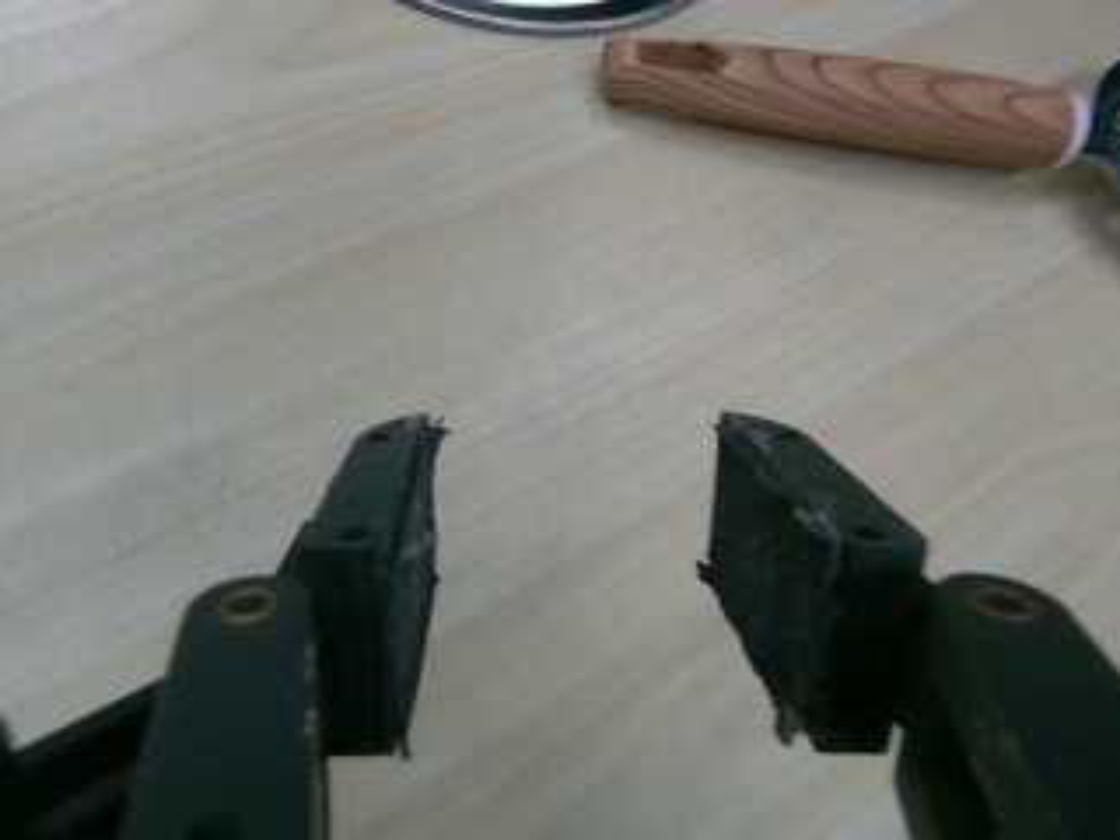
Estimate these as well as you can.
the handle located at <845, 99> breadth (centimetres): 2
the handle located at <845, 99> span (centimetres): 13
